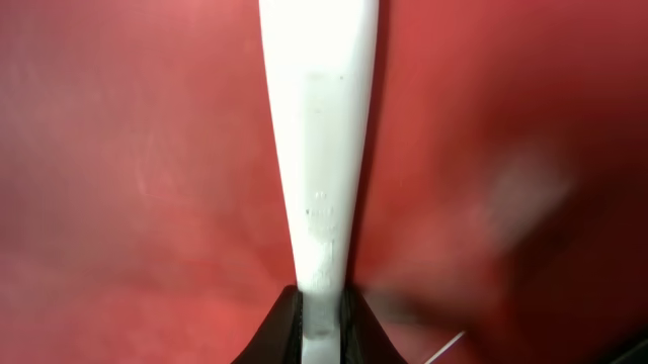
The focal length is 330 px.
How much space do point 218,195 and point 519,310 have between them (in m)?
0.088

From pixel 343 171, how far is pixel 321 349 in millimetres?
54

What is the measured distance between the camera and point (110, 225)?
0.318 feet

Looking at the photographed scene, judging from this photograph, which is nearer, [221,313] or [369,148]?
[369,148]

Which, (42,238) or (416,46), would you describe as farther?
(42,238)

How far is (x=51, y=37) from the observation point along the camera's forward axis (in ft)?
0.252

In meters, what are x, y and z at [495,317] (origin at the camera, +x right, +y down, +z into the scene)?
(0.049, 0.039, 0.092)

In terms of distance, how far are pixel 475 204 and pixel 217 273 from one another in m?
0.073

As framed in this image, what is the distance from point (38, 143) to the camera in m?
0.089

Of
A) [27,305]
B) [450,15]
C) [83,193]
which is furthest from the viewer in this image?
[27,305]

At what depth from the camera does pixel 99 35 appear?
75 millimetres

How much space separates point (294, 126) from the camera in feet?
0.241

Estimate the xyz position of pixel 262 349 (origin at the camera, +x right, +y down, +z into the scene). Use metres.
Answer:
(-0.011, 0.031, 0.059)

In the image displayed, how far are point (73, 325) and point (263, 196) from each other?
96mm

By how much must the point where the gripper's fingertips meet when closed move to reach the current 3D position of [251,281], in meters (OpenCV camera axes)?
(-0.020, -0.005, 0.002)

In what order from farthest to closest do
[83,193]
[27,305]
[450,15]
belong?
[27,305] → [83,193] → [450,15]

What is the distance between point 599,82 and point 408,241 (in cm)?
5.2

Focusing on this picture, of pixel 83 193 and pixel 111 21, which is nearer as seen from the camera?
pixel 111 21

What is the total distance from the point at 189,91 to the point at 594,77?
0.086m

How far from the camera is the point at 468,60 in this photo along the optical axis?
0.216 ft

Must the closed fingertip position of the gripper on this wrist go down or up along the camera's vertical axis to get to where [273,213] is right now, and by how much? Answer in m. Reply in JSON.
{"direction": "up", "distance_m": 0.026}

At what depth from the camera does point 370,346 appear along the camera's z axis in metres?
0.061

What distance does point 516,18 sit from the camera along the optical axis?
2.45 inches

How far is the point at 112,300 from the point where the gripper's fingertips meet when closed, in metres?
0.071

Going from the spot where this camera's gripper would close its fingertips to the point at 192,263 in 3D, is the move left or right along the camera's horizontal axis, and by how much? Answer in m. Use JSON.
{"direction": "left", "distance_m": 0.038}

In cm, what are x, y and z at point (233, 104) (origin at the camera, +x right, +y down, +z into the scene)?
(-2.0, -1.8, 7.6)

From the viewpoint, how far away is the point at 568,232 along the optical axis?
79 millimetres
